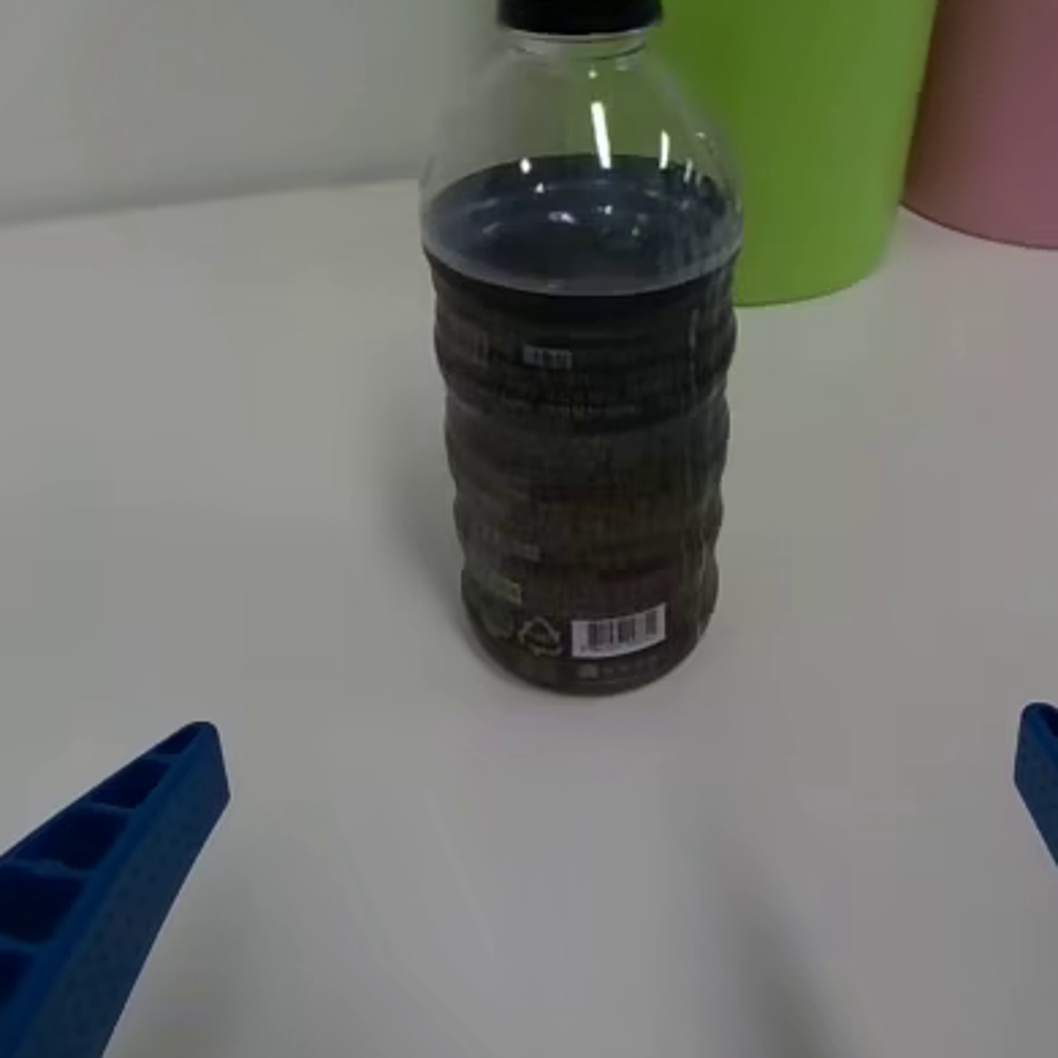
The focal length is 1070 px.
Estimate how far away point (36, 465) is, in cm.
35.3
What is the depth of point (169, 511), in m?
0.333
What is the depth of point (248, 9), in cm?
47.9
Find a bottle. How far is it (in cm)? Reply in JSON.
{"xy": [581, 256], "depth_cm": 20.2}
